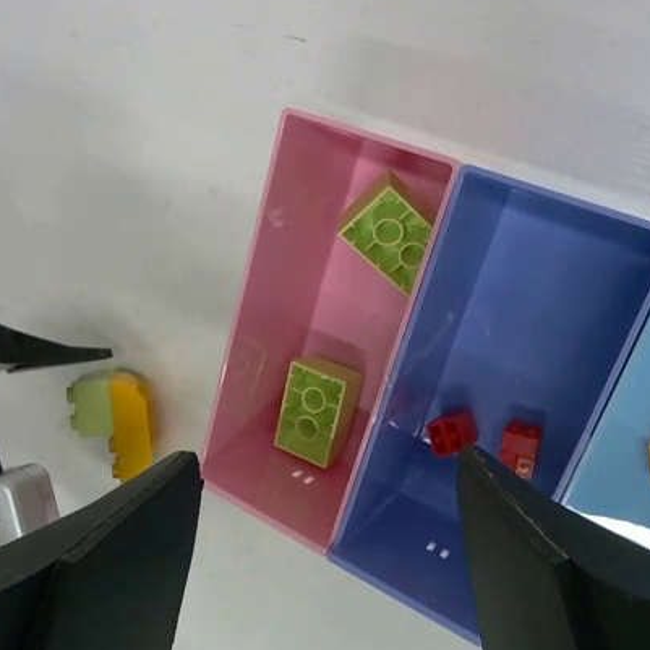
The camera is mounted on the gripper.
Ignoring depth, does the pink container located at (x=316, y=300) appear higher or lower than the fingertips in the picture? higher
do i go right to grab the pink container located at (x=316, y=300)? no
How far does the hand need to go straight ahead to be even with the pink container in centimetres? 16.1 cm
